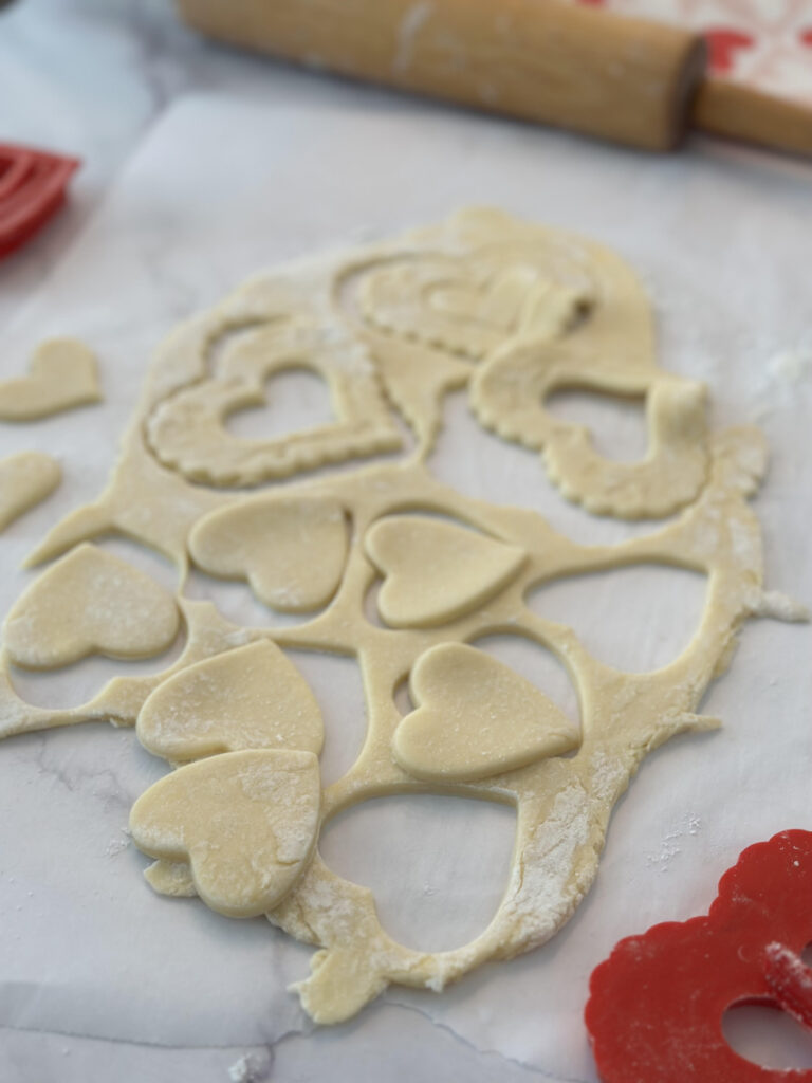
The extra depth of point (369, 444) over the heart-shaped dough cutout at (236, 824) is 12 cm.
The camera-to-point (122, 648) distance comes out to 48 cm.
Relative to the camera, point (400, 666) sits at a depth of 47 cm.
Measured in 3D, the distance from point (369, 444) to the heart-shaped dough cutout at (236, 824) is 16 cm.
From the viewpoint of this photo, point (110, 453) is 54 cm away.
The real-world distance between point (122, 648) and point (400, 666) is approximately 8 cm.
